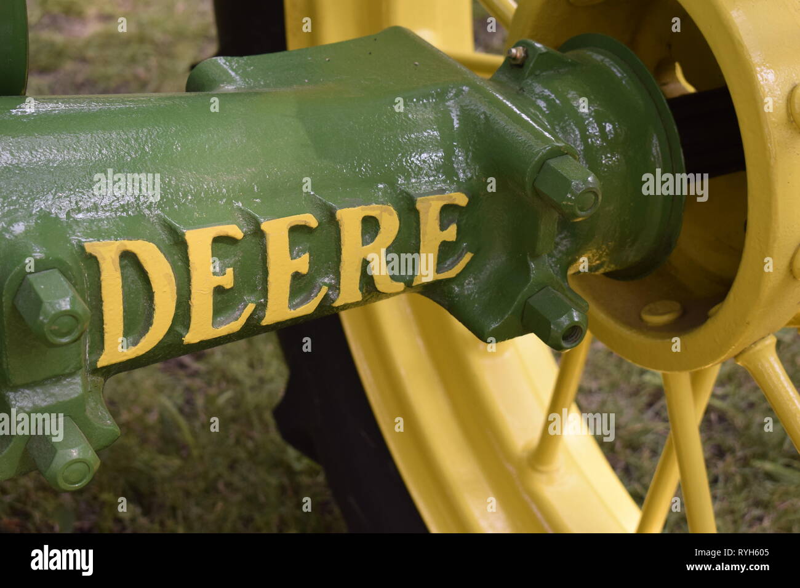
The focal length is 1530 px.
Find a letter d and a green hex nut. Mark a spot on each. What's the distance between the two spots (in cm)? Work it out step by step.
Letter d: pixel (115, 295), depth ≈ 83.3 cm
Green hex nut: pixel (64, 457), depth ≈ 81.9 cm
Offset in the image plane ≈ 9.0 cm
Depth offset = 83.3 - 81.9 = 1.4 cm
Distance = sqrt(offset in the image plane^2 + depth offset^2) = sqrt(9.0^2 + 1.4^2) = 9.1 cm
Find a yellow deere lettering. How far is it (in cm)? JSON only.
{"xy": [272, 275], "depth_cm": 88.3}
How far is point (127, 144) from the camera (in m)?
0.85
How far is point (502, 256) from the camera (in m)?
0.95
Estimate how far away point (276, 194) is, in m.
0.88
